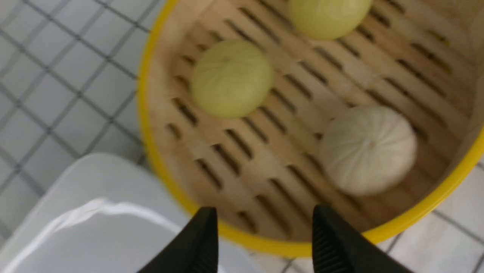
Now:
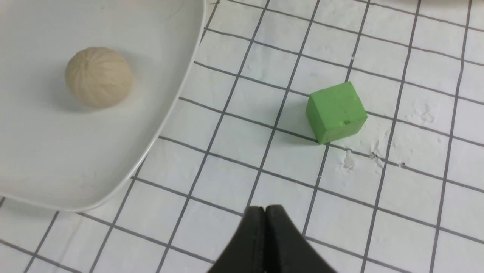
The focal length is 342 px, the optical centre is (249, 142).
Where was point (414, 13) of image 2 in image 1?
out of view
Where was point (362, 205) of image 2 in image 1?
out of view
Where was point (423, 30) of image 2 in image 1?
out of view
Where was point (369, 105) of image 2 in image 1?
out of view
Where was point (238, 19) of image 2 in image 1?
out of view
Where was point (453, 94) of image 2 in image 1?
out of view
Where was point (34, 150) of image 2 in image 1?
out of view
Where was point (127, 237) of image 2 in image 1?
out of view
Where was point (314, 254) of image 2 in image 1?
on the gripper
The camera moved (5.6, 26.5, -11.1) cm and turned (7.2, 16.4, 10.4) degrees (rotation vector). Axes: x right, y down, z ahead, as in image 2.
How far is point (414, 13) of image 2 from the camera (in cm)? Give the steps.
Same point in image 1: out of view, so can't triangulate
Depth ≈ 34.3 cm
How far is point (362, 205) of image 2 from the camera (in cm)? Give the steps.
Same point in image 1: out of view, so can't triangulate
Depth ≈ 27.4 cm
